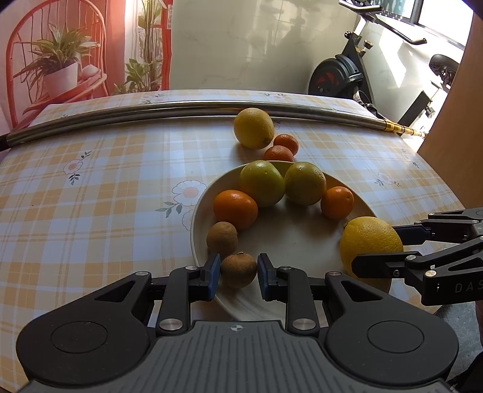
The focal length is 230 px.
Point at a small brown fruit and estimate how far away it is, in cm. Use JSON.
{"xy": [238, 269], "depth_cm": 14.4}
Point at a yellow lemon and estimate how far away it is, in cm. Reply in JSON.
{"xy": [254, 128], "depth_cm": 28.0}
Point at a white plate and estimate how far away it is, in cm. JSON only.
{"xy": [295, 236], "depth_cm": 21.6}
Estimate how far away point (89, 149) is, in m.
0.272
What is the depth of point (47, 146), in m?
0.268
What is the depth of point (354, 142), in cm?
38.5
